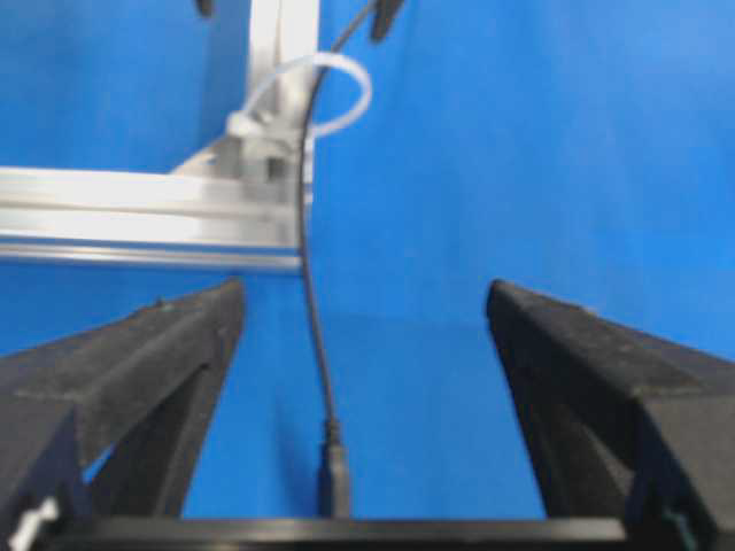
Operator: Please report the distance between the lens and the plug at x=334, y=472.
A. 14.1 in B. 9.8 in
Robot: B.
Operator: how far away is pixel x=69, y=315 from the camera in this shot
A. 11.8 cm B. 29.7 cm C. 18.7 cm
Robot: B.
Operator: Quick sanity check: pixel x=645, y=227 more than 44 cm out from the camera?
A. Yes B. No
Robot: B.
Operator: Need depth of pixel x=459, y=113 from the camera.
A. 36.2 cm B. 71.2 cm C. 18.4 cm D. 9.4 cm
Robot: A.
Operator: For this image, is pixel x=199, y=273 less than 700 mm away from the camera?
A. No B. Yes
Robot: B.
